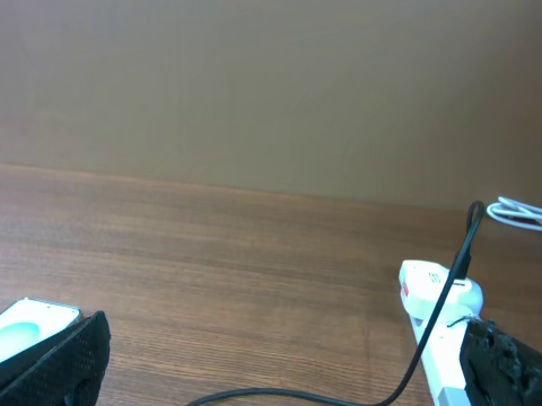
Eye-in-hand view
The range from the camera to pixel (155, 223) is 517 mm.
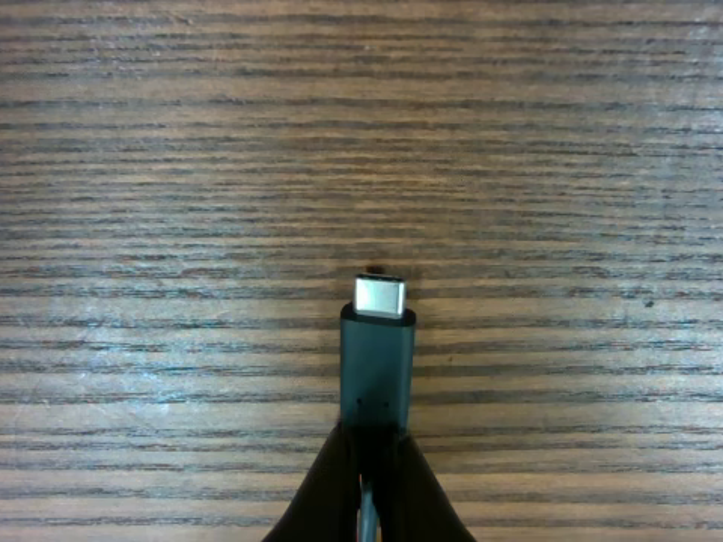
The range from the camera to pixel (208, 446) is 97 mm.
